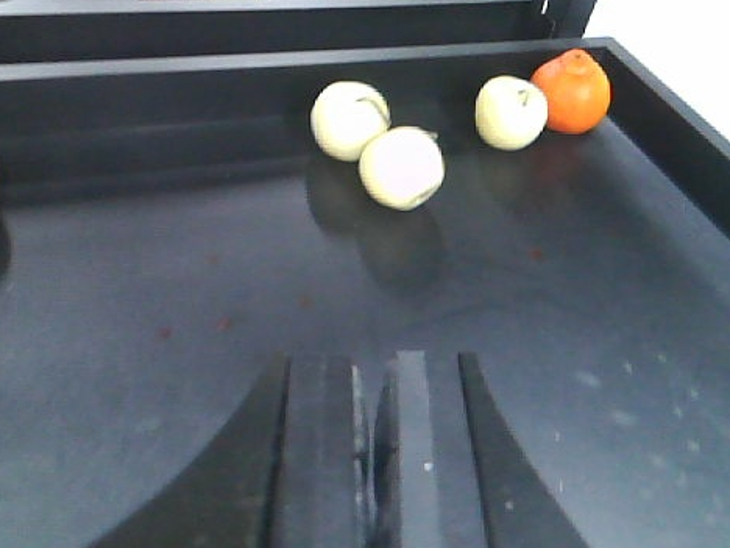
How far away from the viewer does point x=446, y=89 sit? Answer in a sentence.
The distance from the camera to point x=446, y=89 is 88.6 cm.

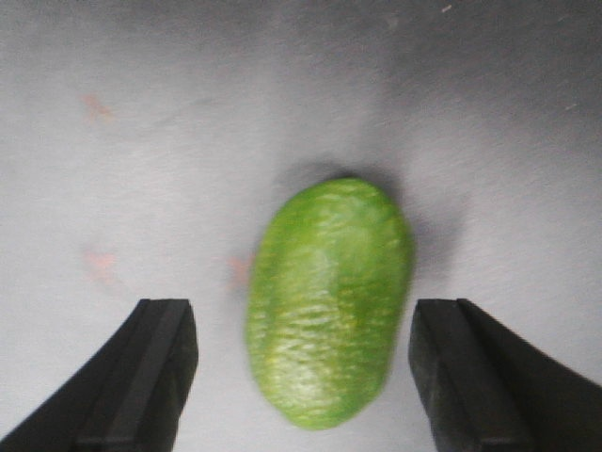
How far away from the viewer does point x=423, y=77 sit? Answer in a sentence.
The distance from the camera to point x=423, y=77 is 15.3 cm.

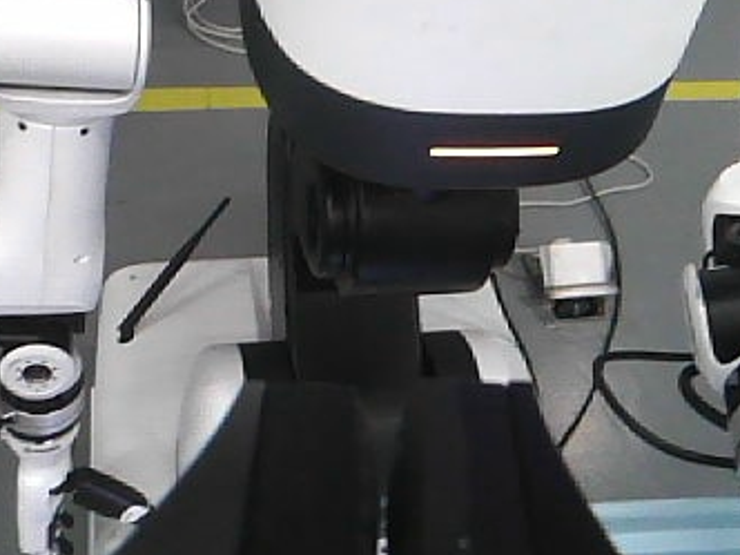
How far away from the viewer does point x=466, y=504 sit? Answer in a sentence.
The distance from the camera to point x=466, y=504 is 9.7 cm.

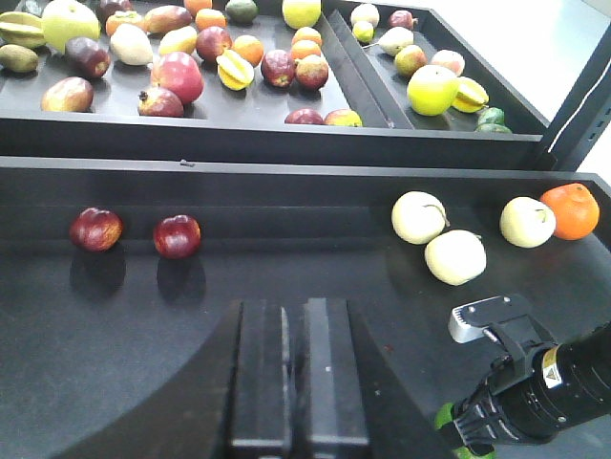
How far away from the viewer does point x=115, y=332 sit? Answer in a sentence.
The distance from the camera to point x=115, y=332 is 55.0 cm.

